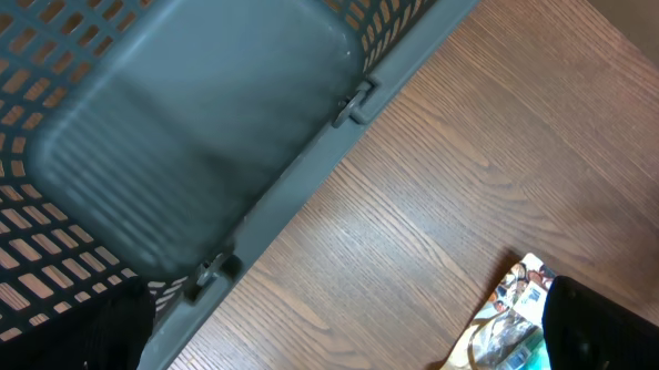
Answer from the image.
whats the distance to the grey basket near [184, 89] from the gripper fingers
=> The grey basket near [184, 89] is 36.4 centimetres away.
